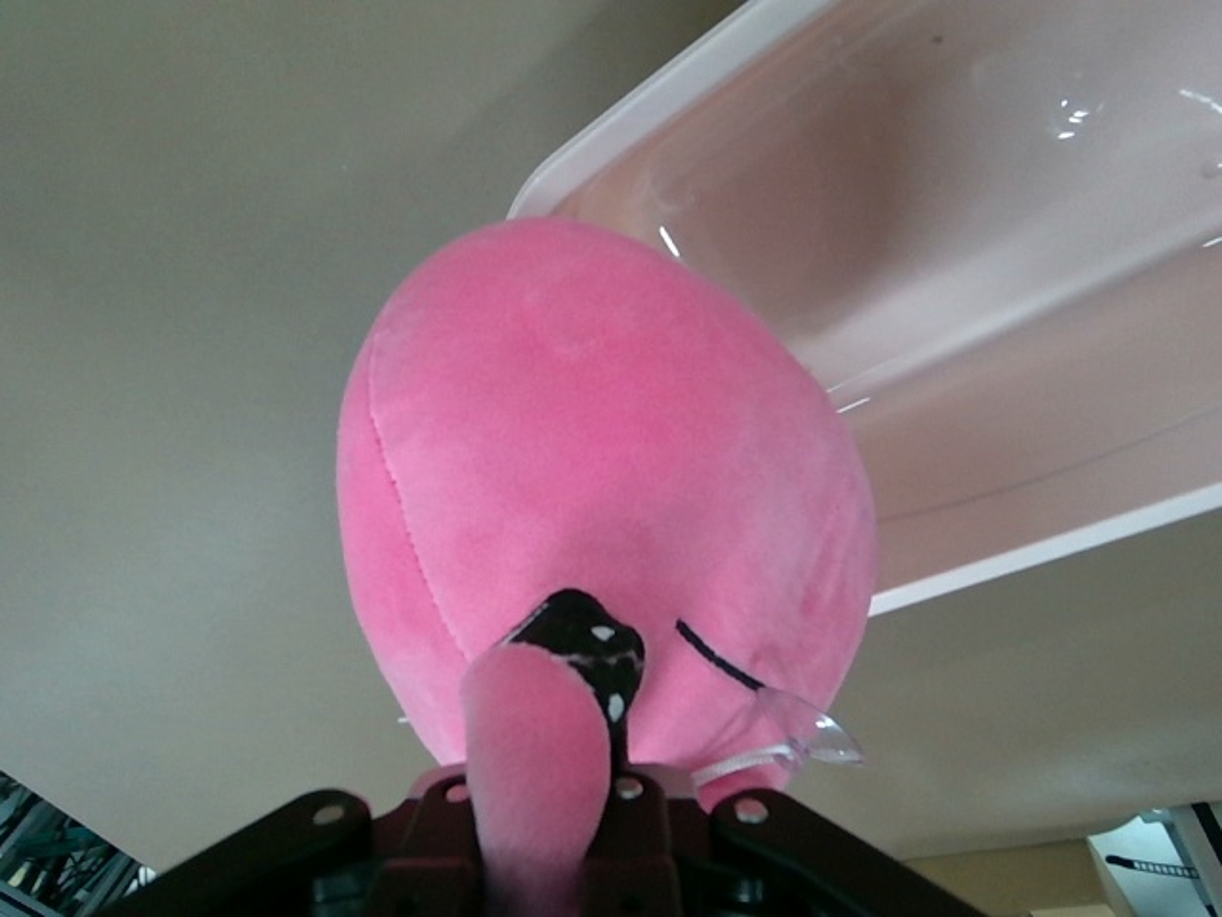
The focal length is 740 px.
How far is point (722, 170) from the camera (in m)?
0.365
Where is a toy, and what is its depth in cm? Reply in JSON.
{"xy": [569, 415], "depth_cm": 18.9}
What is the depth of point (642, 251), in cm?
23.1
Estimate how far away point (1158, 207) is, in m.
0.344
